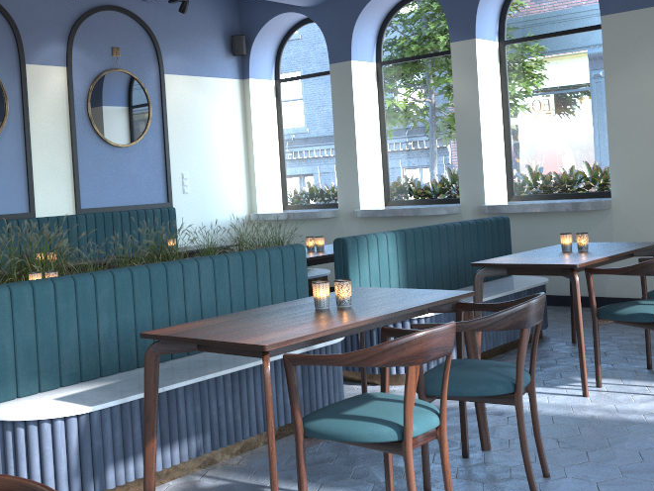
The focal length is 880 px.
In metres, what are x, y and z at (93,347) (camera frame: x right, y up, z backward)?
(-1.10, -0.48, -4.14)

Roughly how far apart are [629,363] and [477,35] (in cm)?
416

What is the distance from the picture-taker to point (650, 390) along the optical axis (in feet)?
17.0

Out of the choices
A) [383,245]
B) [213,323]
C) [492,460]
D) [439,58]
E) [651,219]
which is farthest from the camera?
[439,58]

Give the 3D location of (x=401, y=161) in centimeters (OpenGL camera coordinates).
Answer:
(86, 97, -1012)

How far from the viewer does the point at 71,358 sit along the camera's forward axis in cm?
405

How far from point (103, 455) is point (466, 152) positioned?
6.08 metres

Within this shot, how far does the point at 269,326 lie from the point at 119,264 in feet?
12.8

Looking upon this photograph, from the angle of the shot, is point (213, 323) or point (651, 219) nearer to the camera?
point (213, 323)

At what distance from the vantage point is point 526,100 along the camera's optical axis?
9.06 m

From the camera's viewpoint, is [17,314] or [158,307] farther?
[158,307]

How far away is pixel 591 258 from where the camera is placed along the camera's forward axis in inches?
210

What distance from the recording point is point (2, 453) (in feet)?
11.9

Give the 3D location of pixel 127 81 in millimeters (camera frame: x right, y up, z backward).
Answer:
(-2198, 1799, -9507)

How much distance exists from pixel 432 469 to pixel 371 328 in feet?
2.39

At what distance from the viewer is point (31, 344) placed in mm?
3882

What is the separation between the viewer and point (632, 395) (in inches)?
200

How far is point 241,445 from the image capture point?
173 inches

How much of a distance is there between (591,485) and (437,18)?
6889mm

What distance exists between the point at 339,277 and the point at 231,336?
244cm

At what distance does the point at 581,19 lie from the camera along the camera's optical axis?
28.3 ft

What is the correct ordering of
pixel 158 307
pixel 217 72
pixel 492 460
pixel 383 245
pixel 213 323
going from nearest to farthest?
pixel 213 323
pixel 492 460
pixel 158 307
pixel 383 245
pixel 217 72

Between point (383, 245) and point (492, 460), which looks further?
point (383, 245)
